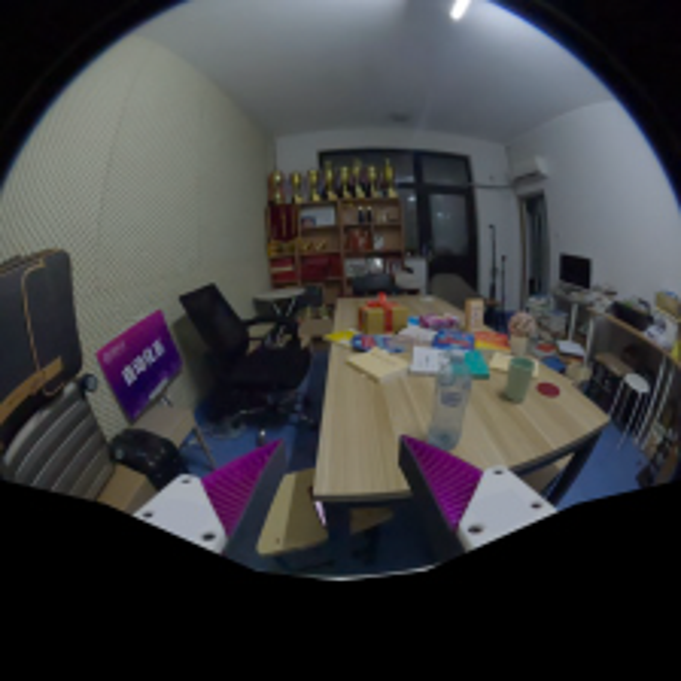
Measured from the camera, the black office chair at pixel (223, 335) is 160 cm away.
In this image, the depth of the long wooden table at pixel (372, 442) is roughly 55 cm.
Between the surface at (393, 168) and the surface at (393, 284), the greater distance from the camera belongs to the surface at (393, 168).
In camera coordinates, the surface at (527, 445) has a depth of 45 cm.
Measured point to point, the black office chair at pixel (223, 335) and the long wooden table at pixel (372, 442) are 136 cm apart.
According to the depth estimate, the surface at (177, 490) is 8 cm from the camera.
